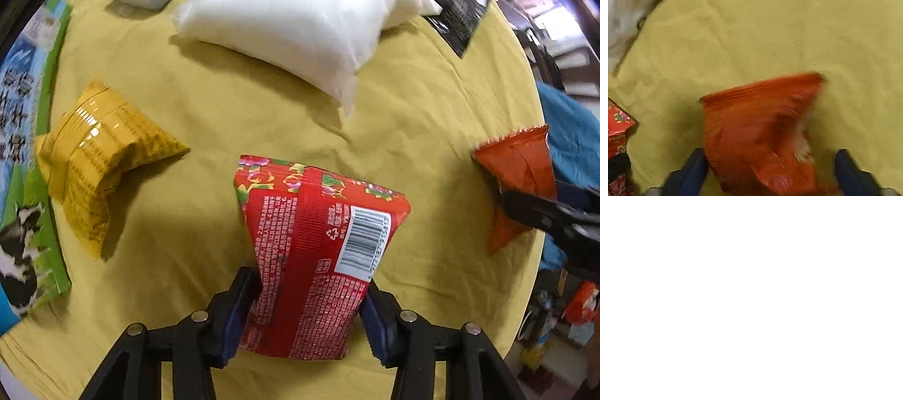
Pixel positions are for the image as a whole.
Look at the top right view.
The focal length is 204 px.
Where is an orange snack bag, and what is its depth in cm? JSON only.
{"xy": [762, 134], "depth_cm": 10.9}
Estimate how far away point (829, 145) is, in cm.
13.1
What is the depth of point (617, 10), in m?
0.116
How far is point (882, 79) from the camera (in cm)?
12.2
